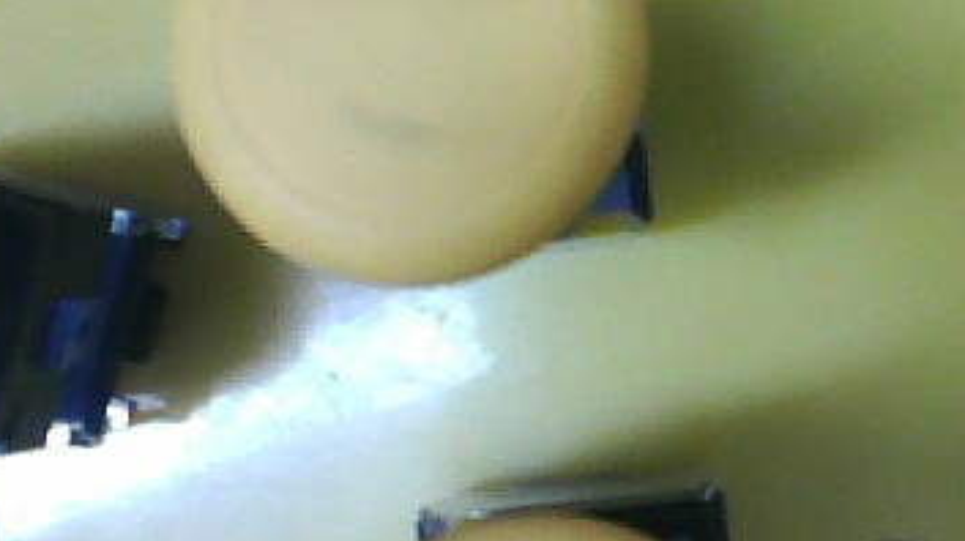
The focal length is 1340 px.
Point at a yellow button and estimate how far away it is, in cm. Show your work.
Location: (414, 23)
Edges: (176, 45), (646, 45)
Apparent span = 646 - 176 = 470 px
Actual span ~ 3.8 cm
Depth = focal length * actual span / apparent span = 1340 * 3.8 / 470 = 10.8 cm
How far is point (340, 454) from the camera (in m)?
0.18
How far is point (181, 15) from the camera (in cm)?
11.0
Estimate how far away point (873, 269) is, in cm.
17.7
